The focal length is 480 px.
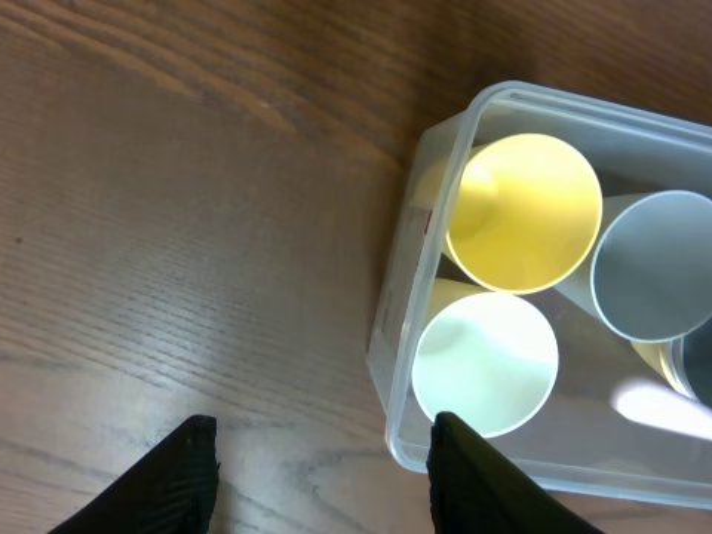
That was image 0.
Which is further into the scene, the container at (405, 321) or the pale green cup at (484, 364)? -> the pale green cup
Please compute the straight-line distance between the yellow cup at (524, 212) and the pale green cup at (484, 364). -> approximately 9.0 cm
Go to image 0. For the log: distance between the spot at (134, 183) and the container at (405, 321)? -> approximately 17.9 cm
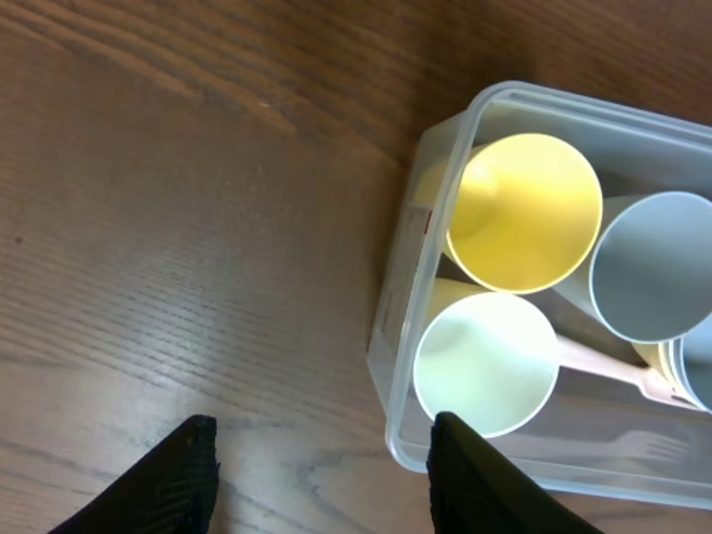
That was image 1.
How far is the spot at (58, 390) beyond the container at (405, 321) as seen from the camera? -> approximately 6.5 cm
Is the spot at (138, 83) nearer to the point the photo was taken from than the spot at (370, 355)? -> yes
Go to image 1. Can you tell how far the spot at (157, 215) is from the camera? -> approximately 28.2 cm
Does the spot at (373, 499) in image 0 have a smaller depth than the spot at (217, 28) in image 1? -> no
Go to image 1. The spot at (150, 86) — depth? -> approximately 26.7 cm
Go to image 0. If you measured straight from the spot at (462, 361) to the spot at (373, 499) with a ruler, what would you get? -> approximately 15.5 cm
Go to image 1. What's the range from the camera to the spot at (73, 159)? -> approximately 26.6 cm
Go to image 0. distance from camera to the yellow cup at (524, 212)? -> approximately 28.5 cm
